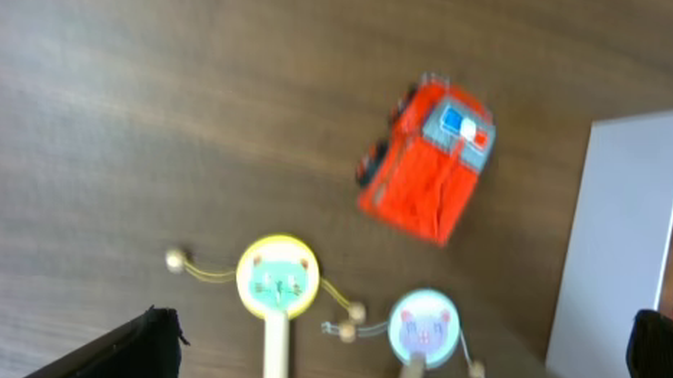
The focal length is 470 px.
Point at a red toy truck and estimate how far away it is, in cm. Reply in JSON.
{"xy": [417, 172], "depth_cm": 25.6}
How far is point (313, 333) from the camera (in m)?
0.306
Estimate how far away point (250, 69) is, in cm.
29.9
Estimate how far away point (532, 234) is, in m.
0.351
